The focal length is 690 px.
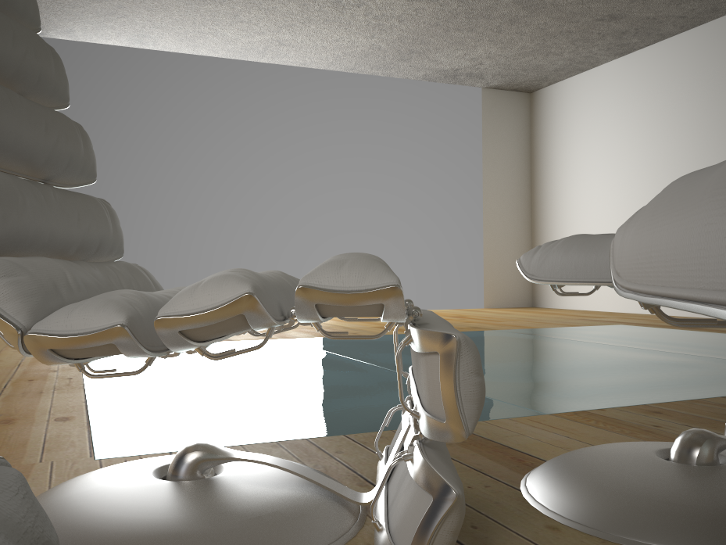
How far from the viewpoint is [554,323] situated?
5.25m

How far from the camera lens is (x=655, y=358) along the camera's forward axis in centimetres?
302

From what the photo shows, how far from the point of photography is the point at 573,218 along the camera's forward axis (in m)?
7.28

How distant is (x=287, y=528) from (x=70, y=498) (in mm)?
325

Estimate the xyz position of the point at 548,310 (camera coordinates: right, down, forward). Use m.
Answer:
(1.89, 0.39, 7.08)

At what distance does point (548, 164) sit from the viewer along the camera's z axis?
7.65 m

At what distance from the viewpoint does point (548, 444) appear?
1.50m

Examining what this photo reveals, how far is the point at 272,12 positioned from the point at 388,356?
3.42 meters

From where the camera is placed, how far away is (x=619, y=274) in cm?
55

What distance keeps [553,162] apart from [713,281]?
762cm

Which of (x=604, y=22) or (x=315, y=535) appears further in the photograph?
(x=604, y=22)

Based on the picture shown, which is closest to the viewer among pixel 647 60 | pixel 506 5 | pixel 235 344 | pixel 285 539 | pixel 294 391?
pixel 285 539

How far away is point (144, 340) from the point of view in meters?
0.84

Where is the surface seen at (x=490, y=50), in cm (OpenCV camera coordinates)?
(118, -206, 640)

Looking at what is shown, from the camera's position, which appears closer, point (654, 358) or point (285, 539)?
point (285, 539)

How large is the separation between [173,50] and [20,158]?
5682mm

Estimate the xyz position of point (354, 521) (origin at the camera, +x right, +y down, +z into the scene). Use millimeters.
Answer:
(-13, 362, 1016)

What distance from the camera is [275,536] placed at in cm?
90

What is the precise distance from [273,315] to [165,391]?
1.49 meters

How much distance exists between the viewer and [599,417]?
1789 millimetres

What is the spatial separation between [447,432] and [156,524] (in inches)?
15.8

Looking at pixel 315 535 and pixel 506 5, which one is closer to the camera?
pixel 315 535

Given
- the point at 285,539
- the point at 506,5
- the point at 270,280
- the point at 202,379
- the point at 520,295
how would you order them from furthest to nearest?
the point at 520,295, the point at 506,5, the point at 202,379, the point at 270,280, the point at 285,539
